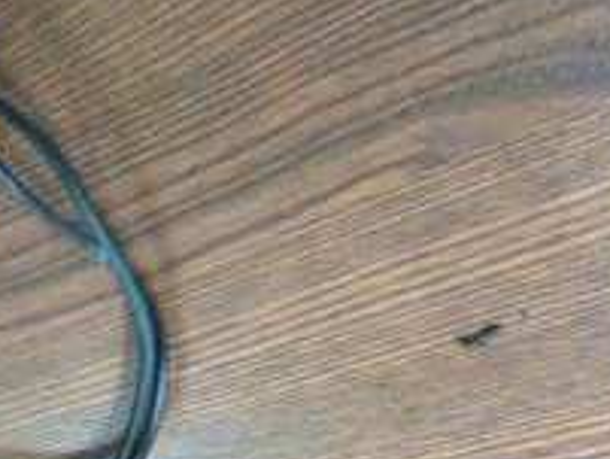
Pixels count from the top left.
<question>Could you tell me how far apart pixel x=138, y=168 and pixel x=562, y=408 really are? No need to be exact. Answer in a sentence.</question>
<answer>Pixel x=138, y=168 and pixel x=562, y=408 sit about 110 millimeters from each other.</answer>
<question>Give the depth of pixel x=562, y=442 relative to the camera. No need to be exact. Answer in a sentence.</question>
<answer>From where the picture was taken, pixel x=562, y=442 is about 246 millimeters away.</answer>
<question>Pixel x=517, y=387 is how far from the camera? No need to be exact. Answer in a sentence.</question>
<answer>Along the camera's viewing axis, pixel x=517, y=387 is 243 millimeters out.</answer>
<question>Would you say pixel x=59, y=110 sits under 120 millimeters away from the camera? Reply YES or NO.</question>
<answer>NO.</answer>
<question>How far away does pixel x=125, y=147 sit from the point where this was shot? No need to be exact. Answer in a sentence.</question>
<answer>The picture puts pixel x=125, y=147 at a depth of 238 millimeters.</answer>
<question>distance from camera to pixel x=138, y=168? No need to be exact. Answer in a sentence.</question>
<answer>As far as I can tell, pixel x=138, y=168 is 240 millimeters from the camera.</answer>
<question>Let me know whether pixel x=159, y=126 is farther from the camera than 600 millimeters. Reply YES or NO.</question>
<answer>NO.</answer>
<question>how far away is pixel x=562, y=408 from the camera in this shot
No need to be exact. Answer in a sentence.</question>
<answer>Relative to the camera, pixel x=562, y=408 sits at a depth of 243 millimeters.</answer>
